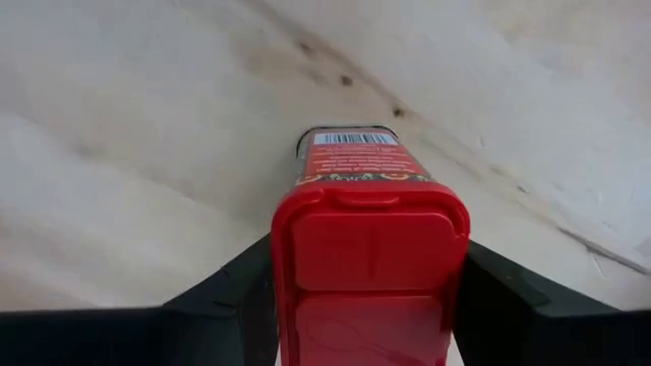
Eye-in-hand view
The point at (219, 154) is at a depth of 15.5 centimetres.
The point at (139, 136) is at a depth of 15.1 centimetres.
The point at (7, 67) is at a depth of 13.9 centimetres.
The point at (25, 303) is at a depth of 18.6 centimetres.
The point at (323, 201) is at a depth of 7.4 centimetres.
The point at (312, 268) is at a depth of 7.7 centimetres.
